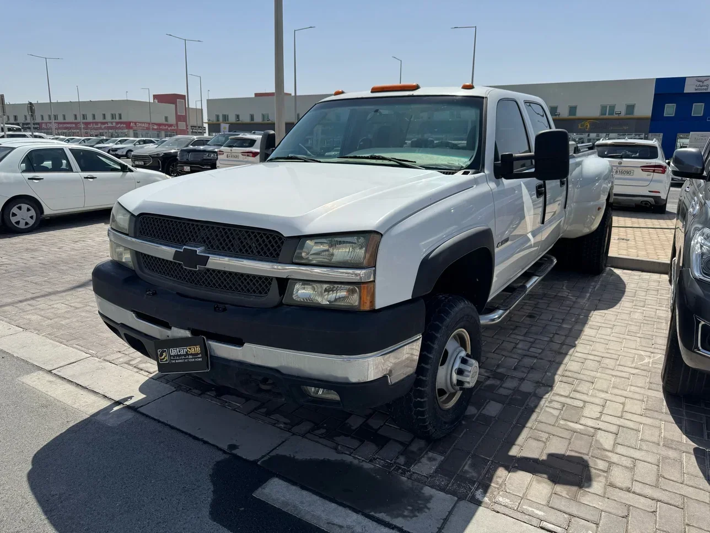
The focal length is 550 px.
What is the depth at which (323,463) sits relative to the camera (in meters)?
3.02

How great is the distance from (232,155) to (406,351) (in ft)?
46.5

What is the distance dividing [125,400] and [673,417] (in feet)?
11.9

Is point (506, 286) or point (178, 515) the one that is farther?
point (506, 286)

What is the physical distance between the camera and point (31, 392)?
3.82 m

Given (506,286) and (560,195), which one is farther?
(560,195)

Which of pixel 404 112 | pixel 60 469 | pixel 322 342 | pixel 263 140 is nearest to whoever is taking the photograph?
pixel 322 342

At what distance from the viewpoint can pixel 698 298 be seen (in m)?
3.06

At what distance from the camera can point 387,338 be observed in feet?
8.11

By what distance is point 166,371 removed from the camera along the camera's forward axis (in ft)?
9.45

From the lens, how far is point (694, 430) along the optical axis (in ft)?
11.1

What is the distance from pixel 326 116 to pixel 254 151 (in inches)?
456

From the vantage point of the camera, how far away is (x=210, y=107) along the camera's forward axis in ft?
225

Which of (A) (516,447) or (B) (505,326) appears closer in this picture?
(A) (516,447)

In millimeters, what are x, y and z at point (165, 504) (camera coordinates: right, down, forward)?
(-931, 1166, 2680)

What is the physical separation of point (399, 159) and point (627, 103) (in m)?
49.3

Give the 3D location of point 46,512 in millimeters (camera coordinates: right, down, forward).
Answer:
(-1473, 1173, 2611)

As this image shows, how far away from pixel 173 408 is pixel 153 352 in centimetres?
83

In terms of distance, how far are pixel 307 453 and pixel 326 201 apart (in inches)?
57.3

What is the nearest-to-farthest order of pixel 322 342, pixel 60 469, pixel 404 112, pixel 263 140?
pixel 322 342 → pixel 60 469 → pixel 404 112 → pixel 263 140

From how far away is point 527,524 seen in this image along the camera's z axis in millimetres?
2537

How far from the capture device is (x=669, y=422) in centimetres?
346

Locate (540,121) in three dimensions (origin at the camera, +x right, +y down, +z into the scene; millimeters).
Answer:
(1719, -1346, 5066)
